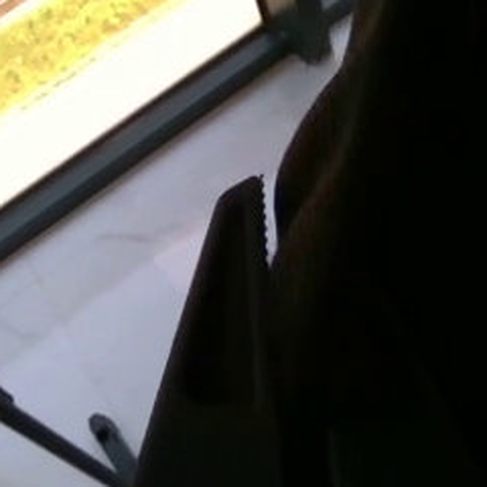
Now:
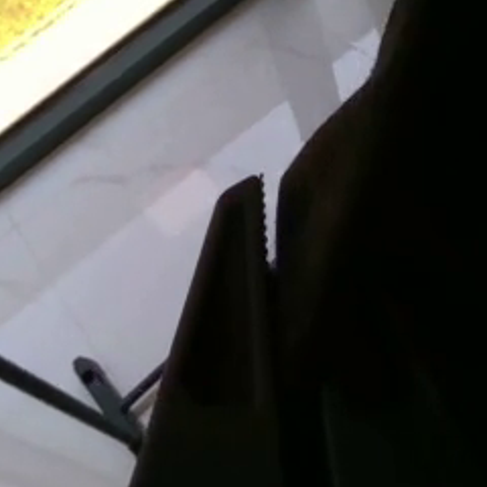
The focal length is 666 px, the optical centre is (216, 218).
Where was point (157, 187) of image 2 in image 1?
[177, 247]
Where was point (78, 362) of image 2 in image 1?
[93, 419]
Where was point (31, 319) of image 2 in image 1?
[48, 372]
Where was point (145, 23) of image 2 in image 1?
[172, 87]
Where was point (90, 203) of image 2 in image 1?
[111, 260]
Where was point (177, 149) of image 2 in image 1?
[198, 210]
